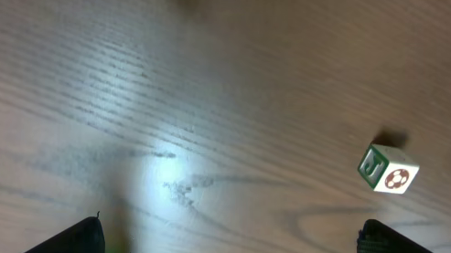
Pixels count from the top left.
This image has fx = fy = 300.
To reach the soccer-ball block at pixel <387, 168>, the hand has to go right.
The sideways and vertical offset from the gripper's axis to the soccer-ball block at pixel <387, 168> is 124 mm to the right and 59 mm down.
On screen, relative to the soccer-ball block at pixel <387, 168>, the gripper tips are lower.
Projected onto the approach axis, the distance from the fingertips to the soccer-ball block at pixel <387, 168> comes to 127 mm.
